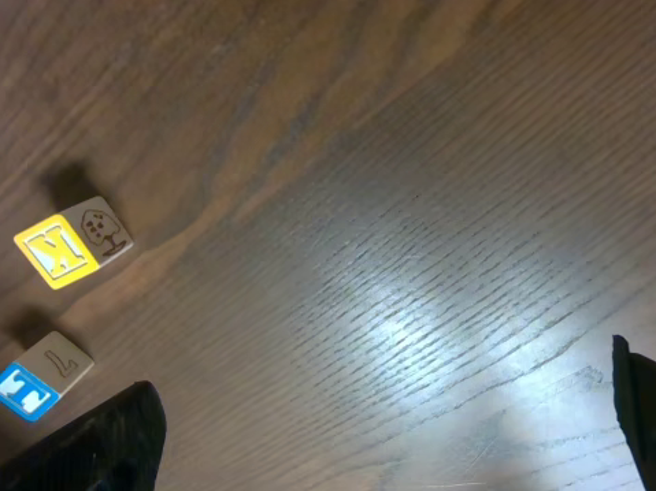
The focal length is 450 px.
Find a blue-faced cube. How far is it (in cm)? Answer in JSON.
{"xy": [41, 375], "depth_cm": 23.6}
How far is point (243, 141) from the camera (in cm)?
21.2
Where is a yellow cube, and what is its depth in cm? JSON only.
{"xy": [51, 244], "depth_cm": 20.4}
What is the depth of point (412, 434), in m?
0.273
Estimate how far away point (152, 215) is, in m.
0.228
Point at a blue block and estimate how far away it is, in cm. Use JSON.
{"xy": [17, 389], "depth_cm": 23.7}
